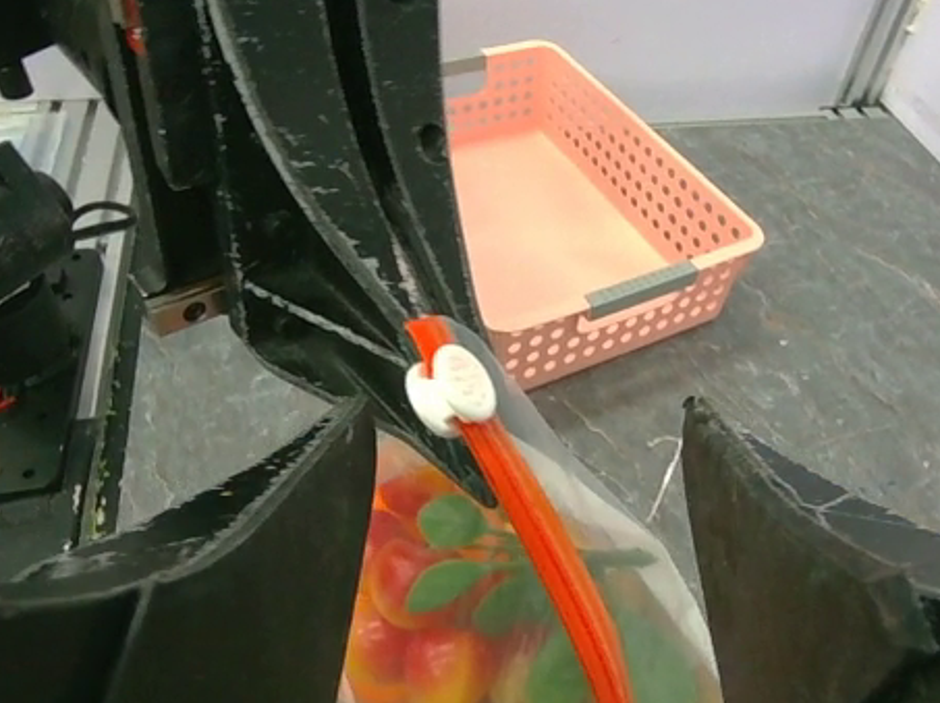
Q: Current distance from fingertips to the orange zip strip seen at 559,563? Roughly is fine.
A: 3 centimetres, roughly.
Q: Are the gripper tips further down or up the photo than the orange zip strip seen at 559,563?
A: In the photo, the gripper tips appear further up.
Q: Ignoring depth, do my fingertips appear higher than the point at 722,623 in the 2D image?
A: Yes.
